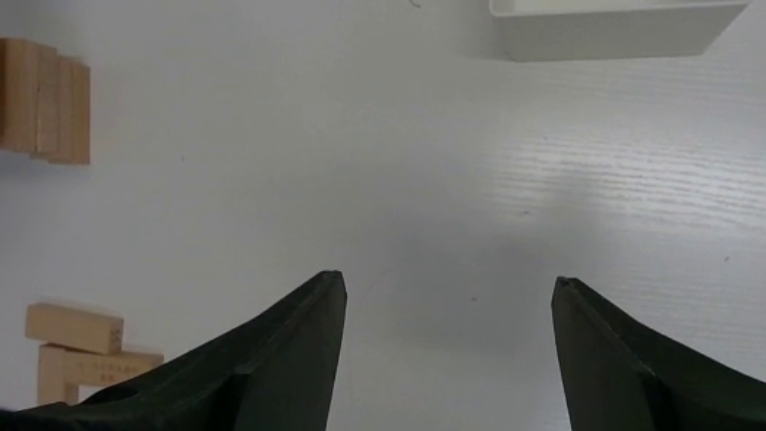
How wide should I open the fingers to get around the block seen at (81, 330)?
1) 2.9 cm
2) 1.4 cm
1
